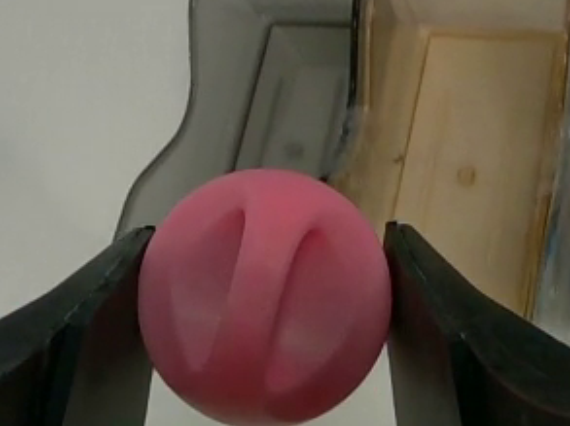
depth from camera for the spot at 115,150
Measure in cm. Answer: Looks like 40.3 cm.
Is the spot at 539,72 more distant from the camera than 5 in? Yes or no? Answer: yes
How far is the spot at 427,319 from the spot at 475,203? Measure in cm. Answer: They're about 23.5 cm apart.
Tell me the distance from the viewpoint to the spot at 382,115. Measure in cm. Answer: It's about 34.1 cm away.
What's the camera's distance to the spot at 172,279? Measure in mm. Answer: Roughly 118 mm.
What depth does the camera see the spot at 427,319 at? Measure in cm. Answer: Close to 10.0 cm.
